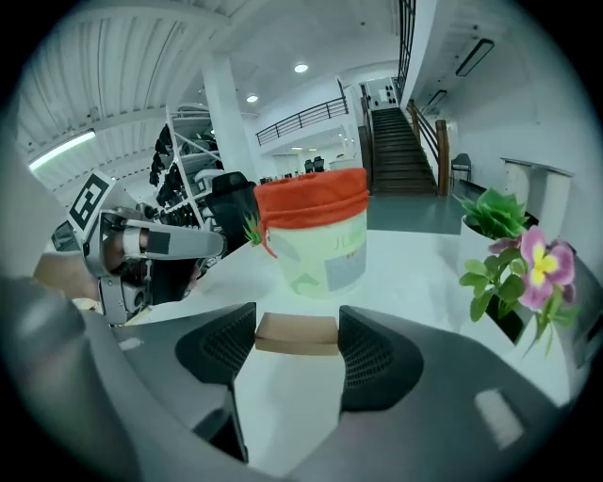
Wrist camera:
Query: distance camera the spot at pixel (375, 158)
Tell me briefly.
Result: From where the picture was taken, the spot at pixel (375, 158) is about 277 centimetres away.
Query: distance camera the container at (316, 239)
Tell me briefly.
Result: From where the picture was taken, the container at (316, 239) is about 18 centimetres away.
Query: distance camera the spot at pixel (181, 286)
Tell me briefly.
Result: From where the picture was taken, the spot at pixel (181, 286) is about 13 centimetres away.
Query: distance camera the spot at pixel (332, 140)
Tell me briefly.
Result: From where the picture was taken, the spot at pixel (332, 140) is about 461 centimetres away.
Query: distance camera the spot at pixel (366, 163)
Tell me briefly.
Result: From where the picture was taken, the spot at pixel (366, 163) is about 227 centimetres away.
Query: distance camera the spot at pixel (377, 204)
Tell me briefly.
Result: From where the picture was taken, the spot at pixel (377, 204) is about 215 centimetres away.
